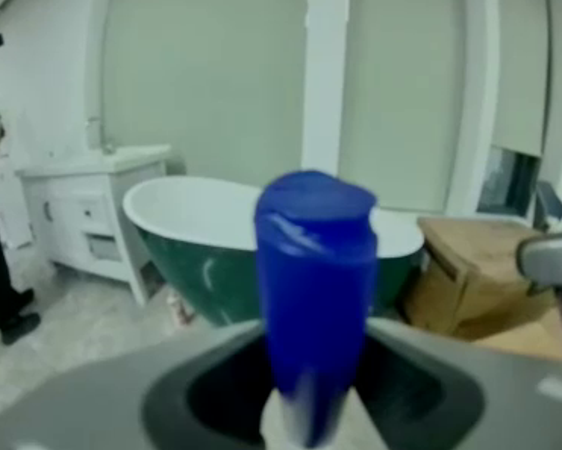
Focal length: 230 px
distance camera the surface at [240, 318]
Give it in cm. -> 86.3 centimetres
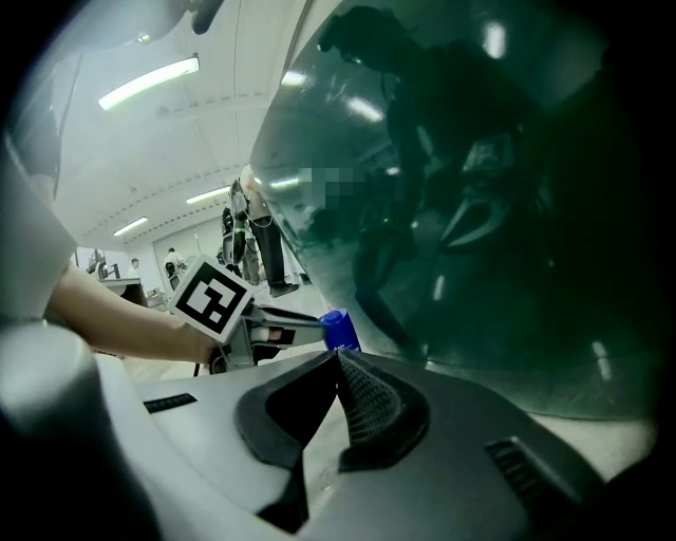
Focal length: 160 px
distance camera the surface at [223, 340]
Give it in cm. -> 12.9 centimetres
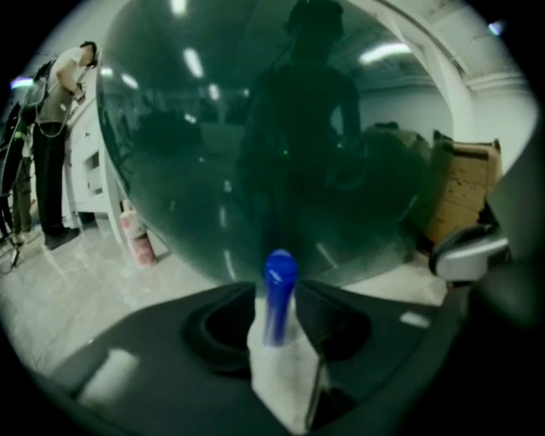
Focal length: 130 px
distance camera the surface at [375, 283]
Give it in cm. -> 29.3 centimetres
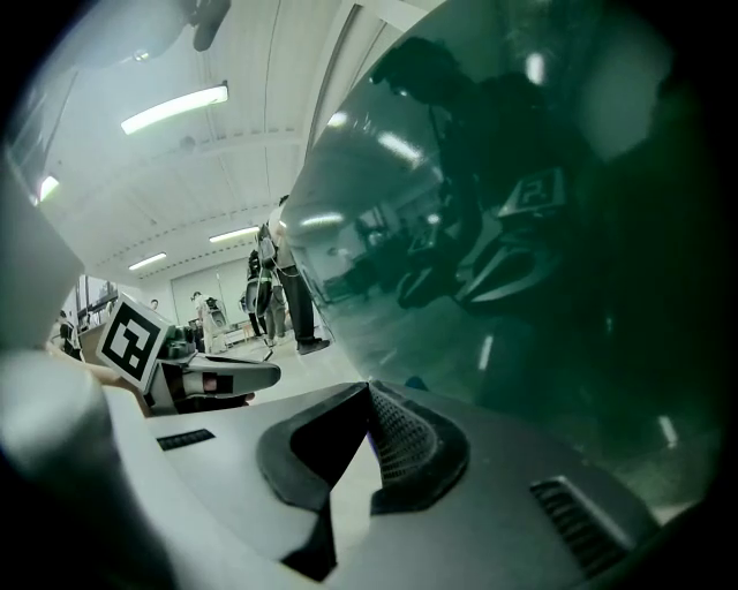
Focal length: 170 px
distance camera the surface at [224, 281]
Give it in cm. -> 435.3 centimetres
